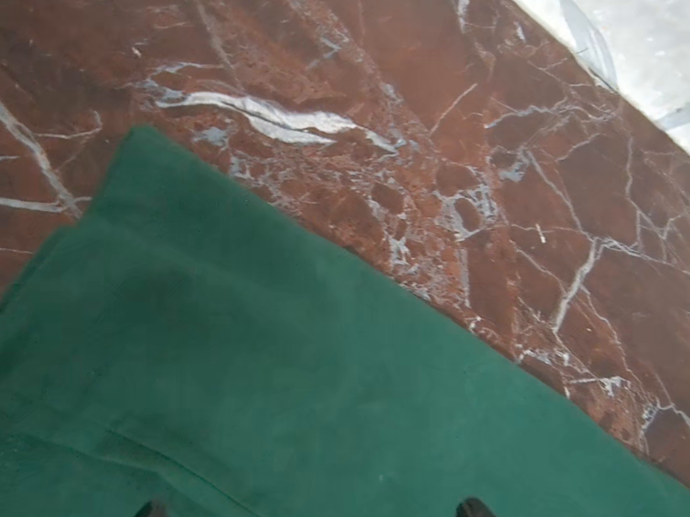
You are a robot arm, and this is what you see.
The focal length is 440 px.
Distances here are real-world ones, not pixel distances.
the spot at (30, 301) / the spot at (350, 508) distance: 5.8 in.
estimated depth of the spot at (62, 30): 7.0 in.
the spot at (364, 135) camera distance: 9.5 in.
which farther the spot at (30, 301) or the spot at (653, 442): The spot at (653, 442).
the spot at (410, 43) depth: 10.9 in.
